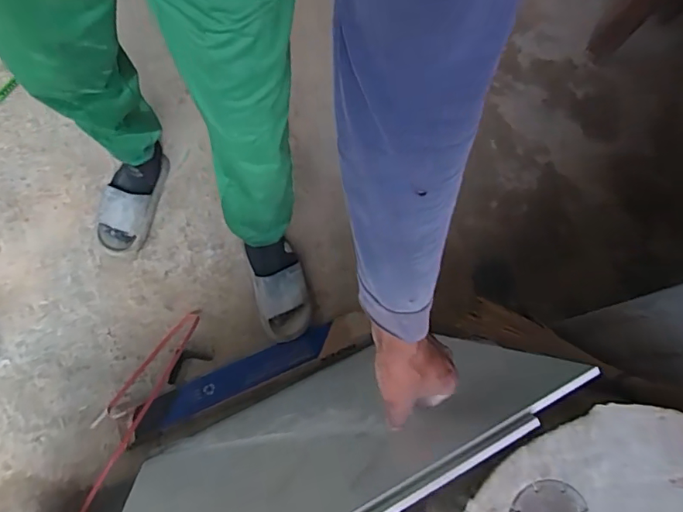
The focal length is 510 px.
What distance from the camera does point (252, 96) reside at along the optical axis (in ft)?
1.977

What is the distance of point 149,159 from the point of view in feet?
3.646

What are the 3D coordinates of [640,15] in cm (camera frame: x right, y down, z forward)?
(78.4, -63.4, 135.6)

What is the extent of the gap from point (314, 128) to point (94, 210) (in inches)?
21.84

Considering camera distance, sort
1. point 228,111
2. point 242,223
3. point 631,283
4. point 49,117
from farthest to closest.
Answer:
point 631,283
point 49,117
point 242,223
point 228,111

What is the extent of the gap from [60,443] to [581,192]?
140.8 centimetres

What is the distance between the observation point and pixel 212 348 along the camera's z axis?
3.577 feet

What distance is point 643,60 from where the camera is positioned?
1374mm

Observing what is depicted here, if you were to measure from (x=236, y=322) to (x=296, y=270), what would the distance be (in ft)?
0.577

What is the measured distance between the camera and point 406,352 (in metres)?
0.481

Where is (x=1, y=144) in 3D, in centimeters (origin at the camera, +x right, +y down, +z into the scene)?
(-83.6, -27.4, 119.8)

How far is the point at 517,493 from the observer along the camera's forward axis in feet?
1.802

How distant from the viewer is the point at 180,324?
1.106 m

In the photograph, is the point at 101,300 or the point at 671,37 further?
the point at 671,37

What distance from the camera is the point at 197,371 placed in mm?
1068

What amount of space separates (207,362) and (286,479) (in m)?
0.403

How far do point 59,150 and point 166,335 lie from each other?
1.774 ft

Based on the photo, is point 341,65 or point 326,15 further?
point 326,15

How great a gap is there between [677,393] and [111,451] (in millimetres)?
976

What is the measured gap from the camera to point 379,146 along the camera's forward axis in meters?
0.318

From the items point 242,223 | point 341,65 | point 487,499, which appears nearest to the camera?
point 341,65

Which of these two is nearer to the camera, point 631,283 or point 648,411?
point 648,411

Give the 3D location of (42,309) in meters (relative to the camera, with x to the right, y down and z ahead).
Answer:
(-0.662, 0.118, 1.091)
